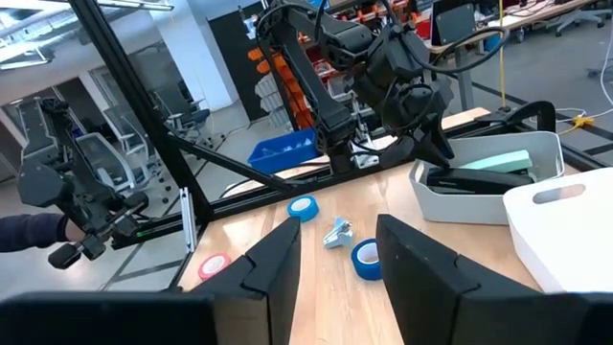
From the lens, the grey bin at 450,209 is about 0.465 m away.
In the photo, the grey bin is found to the right of the gripper.
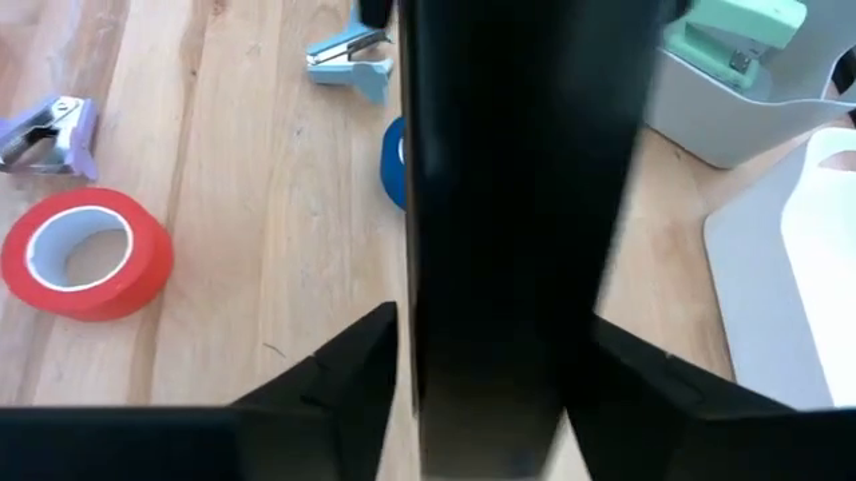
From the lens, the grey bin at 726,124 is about 0.267 m away.
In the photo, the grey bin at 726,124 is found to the right of the gripper.
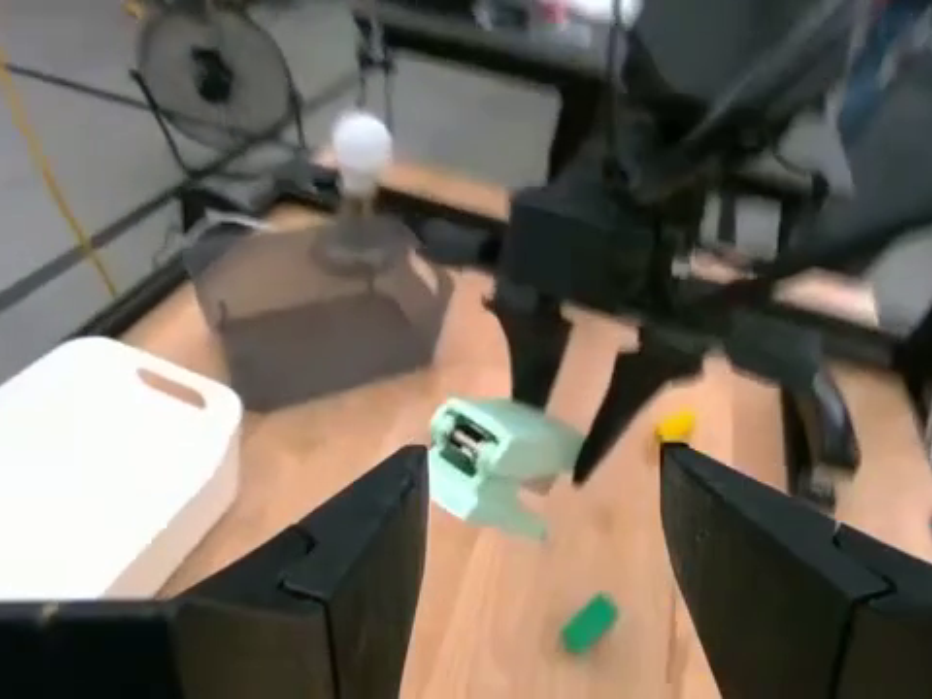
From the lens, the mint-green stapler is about 0.216 m away.
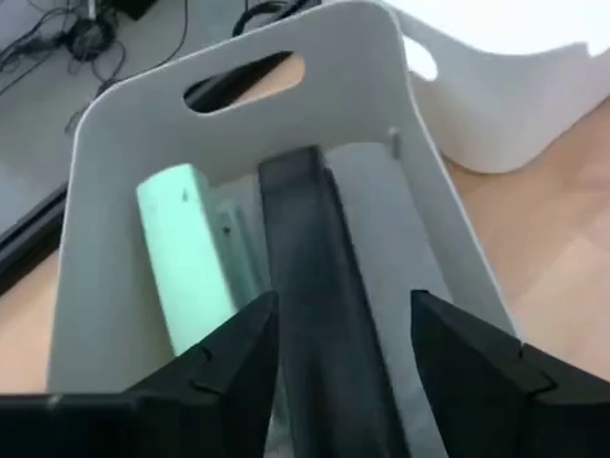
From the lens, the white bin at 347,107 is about 0.205 m away.
